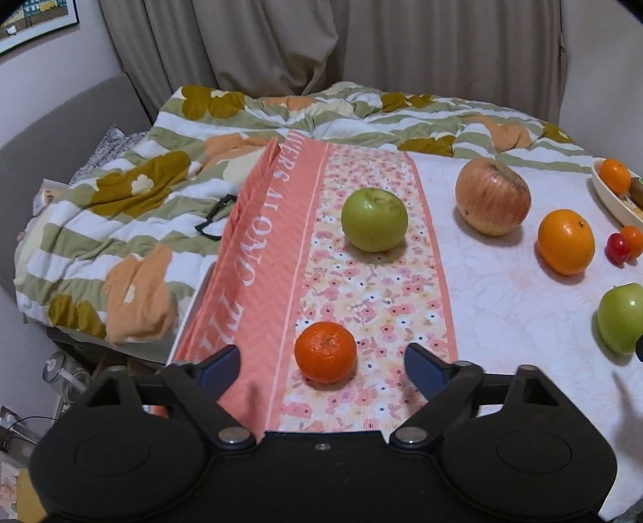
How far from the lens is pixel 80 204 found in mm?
593

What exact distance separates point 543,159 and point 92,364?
170.4 centimetres

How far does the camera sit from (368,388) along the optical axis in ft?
0.560

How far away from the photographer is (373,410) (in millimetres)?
162

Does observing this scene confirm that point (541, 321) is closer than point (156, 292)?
Yes

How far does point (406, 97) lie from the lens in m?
1.056

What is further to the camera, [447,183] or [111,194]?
[111,194]

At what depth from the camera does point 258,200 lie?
0.950 feet

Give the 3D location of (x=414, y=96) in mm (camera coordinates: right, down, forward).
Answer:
(392, -782, 1058)

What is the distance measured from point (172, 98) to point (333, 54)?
2.364ft

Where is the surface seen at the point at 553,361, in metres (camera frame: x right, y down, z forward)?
(0.162, 0.056, 0.158)

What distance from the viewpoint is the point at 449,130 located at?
774 millimetres

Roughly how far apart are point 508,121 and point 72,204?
144.0 cm

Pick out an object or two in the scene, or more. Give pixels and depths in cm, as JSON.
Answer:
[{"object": "green apple", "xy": [374, 220], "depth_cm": 21.4}, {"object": "small mandarin", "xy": [326, 351], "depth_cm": 16.1}, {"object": "striped floral quilt", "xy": [133, 209], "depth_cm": 68.5}]

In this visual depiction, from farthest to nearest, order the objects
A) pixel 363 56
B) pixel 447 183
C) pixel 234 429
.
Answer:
pixel 363 56 → pixel 447 183 → pixel 234 429

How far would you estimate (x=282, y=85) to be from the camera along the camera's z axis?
114.5 centimetres

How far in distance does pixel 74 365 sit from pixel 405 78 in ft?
6.120

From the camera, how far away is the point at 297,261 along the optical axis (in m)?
0.246
